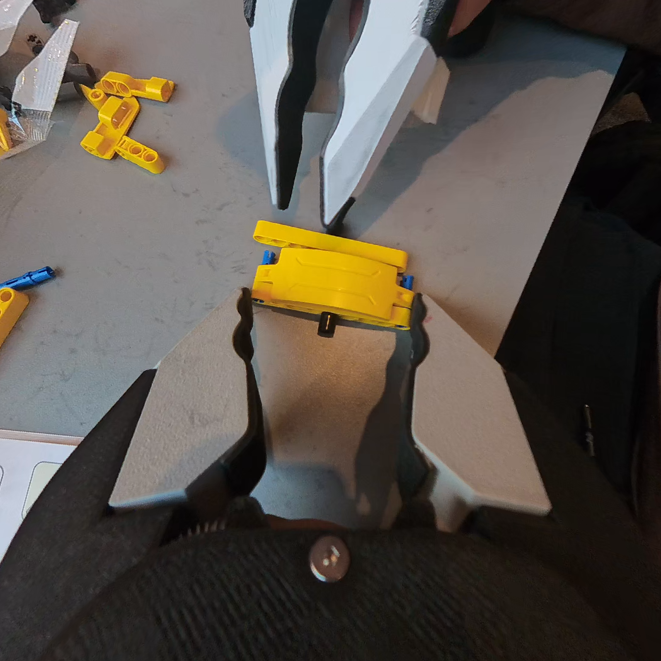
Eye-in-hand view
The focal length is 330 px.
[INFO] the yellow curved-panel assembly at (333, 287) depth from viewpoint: 138 mm
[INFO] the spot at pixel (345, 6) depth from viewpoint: 133 mm
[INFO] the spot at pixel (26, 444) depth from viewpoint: 136 mm
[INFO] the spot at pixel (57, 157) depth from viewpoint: 167 mm
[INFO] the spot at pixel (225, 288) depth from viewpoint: 153 mm
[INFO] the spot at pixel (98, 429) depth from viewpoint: 74 mm
